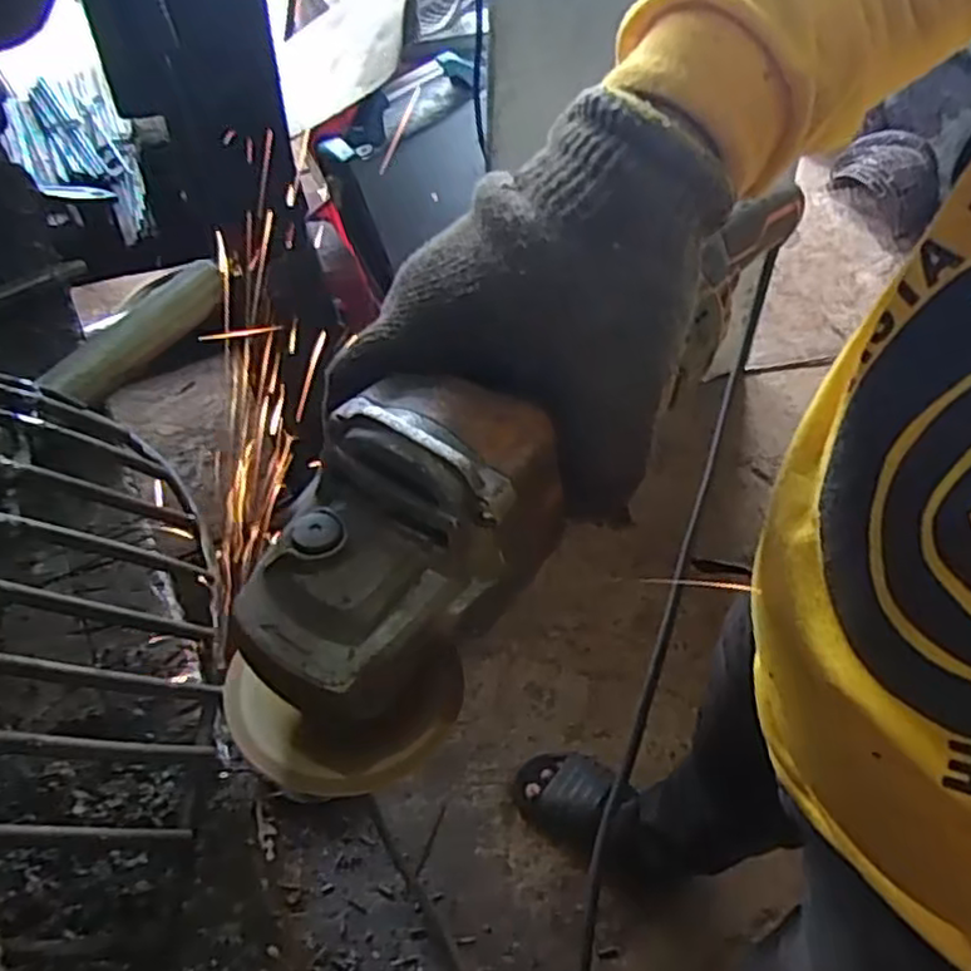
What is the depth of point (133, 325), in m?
0.364
